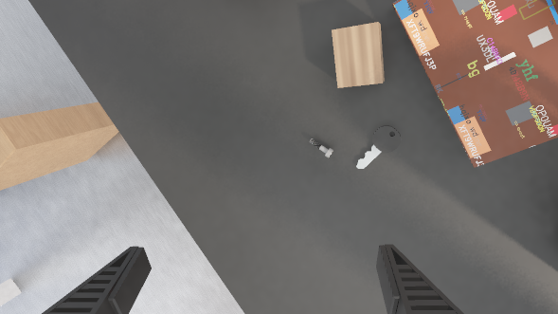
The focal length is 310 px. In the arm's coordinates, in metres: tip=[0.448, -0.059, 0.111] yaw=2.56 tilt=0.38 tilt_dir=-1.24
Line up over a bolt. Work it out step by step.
Bolt: at (322, 148)
Where the gripper would land: (339, 146)
Error right in the picture ≈ -0.012 m
Error up in the picture ≈ -0.001 m
Picture right, in the arm's axes = (cos(yaw), sin(yaw)) = (cos(2.56), sin(2.56)) = (-0.836, 0.549)
Picture up, in the arm's axes = (-sin(yaw), cos(yaw)) = (-0.549, -0.836)
Move = error right · picture right + error up · picture up = -0.012 · (-0.836, 0.549) + (-0.001) · (-0.549, -0.836) = (0.011, -0.006) m
Goal = tip + move = (0.448, -0.059) + (0.011, -0.006) = (0.459, -0.065) m
Distance to move = √(0.011² + (-0.006)²) = 0.013 m
Lined up before the move (within 0.02 m)? 0.013 < 0.02, so yes
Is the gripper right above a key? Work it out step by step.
Key: at (381, 144)
Where the gripper would land: (339, 146)
Error right in the picture ≈ 0.033 m
Error up in the picture ≈ 0.005 m
Picture right, in the arm's axes = (cos(yaw), sin(yaw)) = (cos(2.56), sin(2.56)) = (-0.836, 0.549)
Picture up, in the arm's axes = (-sin(yaw), cos(yaw)) = (-0.549, -0.836)
Move = error right · picture right + error up · picture up = 0.033 · (-0.836, 0.549) + 0.005 · (-0.549, -0.836) = (-0.030, 0.014) m
Goal = tip + move = (0.448, -0.059) + (-0.030, 0.014) = (0.418, -0.045) m
Distance to move = √((-0.030)² + 0.014²) = 0.033 m
Lined up (within 0.02 m)? 0.033 ≥ 0.02, so no
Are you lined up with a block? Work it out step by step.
Block: at (358, 55)
Where the gripper would land: (339, 146)
Error right in the picture ≈ 0.016 m
Error up in the picture ≈ 0.070 m
Picture right, in the arm's axes = (cos(yaw), sin(yaw)) = (cos(2.56), sin(2.56)) = (-0.836, 0.549)
Picture up, in the arm's axes = (-sin(yaw), cos(yaw)) = (-0.549, -0.836)
Move = error right · picture right + error up · picture up = 0.016 · (-0.836, 0.549) + 0.070 · (-0.549, -0.836) = (-0.052, -0.050) m
Goal = tip + move = (0.448, -0.059) + (-0.052, -0.050) = (0.396, -0.109) m
Distance to move = √((-0.052)² + (-0.050)²) = 0.072 m
Lined up (within 0.02 m)? 0.072 ≥ 0.02, so no
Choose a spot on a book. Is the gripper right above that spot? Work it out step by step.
Book: at (513, 37)
Where the gripper would land: (339, 146)
Error right in the picture ≈ 0.104 m
Error up in the picture ≈ 0.079 m
Picture right, in the arm's axes = (cos(yaw), sin(yaw)) = (cos(2.56), sin(2.56)) = (-0.836, 0.549)
Picture up, in the arm's axes = (-sin(yaw), cos(yaw)) = (-0.549, -0.836)
Move = error right · picture right + error up · picture up = 0.104 · (-0.836, 0.549) + 0.079 · (-0.549, -0.836) = (-0.130, -0.009) m
Goal = tip + move = (0.448, -0.059) + (-0.130, -0.009) = (0.318, -0.068) m
Distance to move = √((-0.130)² + (-0.009)²) = 0.130 m
Lined up (within 0.02 m)? 0.130 ≥ 0.02, so no
